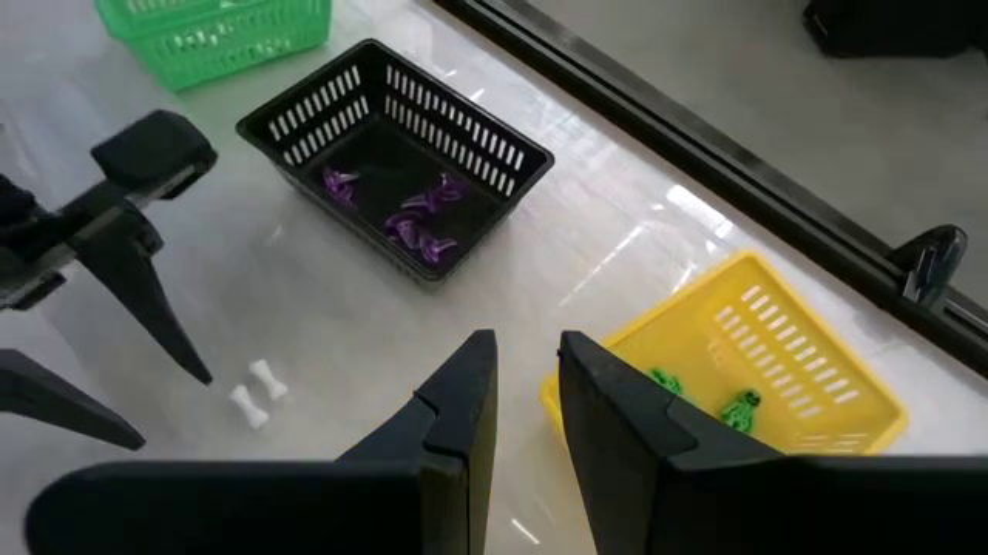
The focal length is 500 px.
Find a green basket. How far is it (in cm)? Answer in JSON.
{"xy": [196, 39], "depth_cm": 33.4}
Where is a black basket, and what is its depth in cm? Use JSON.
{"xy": [372, 122], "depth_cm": 36.0}
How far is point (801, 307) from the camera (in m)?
0.263
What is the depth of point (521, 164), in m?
0.313
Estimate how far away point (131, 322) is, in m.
0.278
